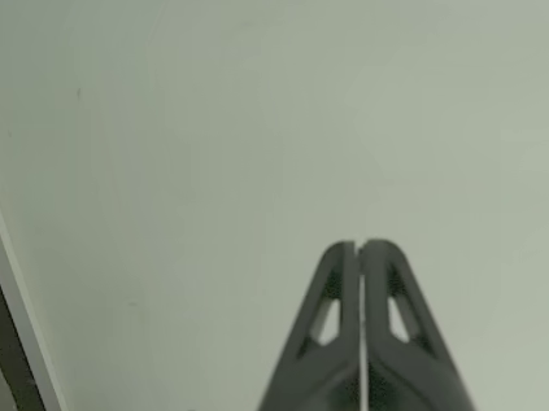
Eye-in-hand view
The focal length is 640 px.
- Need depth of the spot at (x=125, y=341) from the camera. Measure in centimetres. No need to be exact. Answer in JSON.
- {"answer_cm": 87}
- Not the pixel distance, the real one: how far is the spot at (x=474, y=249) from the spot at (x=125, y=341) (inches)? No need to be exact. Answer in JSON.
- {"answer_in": 19}
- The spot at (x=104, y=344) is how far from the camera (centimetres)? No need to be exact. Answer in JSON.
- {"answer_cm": 88}
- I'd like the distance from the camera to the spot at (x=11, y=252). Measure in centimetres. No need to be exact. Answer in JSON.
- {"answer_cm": 81}
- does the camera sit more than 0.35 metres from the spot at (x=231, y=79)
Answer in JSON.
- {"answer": true}
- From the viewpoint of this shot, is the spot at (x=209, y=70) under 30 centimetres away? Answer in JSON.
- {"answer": false}
